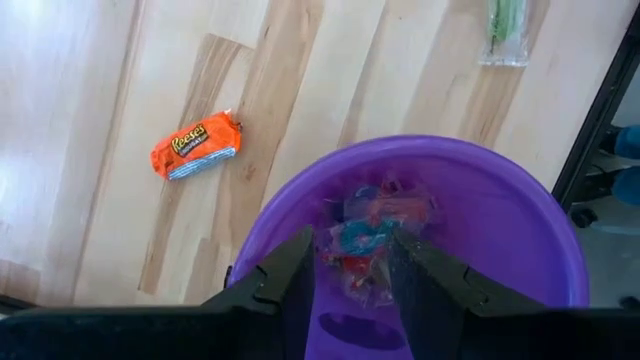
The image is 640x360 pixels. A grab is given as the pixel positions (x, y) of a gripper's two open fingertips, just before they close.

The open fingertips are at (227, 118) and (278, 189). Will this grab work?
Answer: No

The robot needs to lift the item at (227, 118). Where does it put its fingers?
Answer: [[183, 115], [216, 178]]

